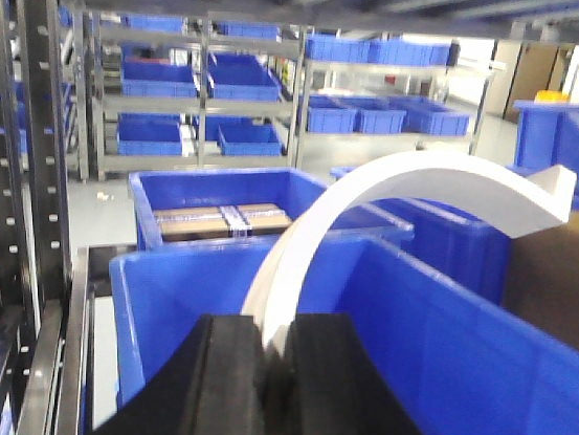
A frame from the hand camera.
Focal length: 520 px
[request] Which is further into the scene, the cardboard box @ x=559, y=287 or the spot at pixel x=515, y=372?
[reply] cardboard box @ x=559, y=287
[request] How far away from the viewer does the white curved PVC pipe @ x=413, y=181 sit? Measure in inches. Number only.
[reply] 6.8
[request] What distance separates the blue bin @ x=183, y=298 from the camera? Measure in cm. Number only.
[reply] 56.5
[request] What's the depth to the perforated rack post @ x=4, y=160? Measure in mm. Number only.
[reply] 730
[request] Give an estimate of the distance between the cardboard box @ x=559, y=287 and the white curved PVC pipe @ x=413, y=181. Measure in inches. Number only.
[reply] 21.8
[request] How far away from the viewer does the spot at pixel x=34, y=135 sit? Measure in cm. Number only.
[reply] 76.7
